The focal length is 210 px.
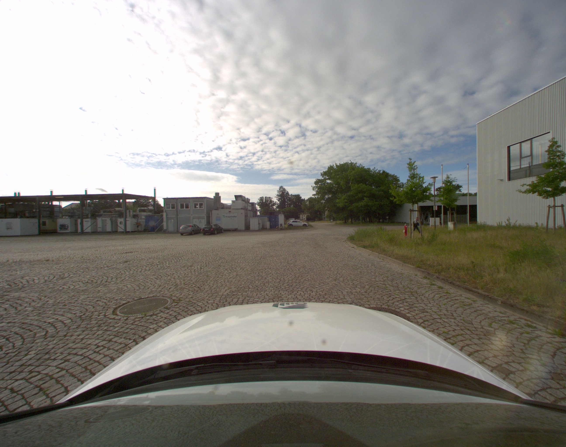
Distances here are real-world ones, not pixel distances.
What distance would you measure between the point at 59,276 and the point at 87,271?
637mm

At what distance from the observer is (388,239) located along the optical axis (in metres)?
12.8

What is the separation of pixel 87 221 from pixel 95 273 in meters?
45.4

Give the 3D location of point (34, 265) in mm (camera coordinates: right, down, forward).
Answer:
(-9748, 1646, 8172)

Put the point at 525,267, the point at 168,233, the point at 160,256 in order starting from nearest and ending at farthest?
the point at 525,267 < the point at 160,256 < the point at 168,233

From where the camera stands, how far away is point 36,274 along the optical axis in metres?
6.46

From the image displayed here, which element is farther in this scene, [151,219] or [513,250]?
[151,219]

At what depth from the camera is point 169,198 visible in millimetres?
35993

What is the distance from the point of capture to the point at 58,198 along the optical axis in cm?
3742

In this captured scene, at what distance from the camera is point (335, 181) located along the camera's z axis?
2131 inches

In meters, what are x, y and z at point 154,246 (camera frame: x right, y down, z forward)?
(-8.65, 1.54, 13.80)

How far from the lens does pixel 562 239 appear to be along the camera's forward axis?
404 inches

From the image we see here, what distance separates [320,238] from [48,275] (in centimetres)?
1654

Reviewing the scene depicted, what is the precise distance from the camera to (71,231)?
39.8 meters

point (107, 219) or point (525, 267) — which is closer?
point (525, 267)

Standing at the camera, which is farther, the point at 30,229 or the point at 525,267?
the point at 30,229

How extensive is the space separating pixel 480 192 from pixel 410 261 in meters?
32.2

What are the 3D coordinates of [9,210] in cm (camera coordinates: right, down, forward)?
(-5640, -240, 4299)

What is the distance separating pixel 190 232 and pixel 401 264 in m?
27.5

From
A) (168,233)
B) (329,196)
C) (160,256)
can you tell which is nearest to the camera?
(160,256)

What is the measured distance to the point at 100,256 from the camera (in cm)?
993

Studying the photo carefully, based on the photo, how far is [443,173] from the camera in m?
26.9

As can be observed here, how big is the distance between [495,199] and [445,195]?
1117 cm
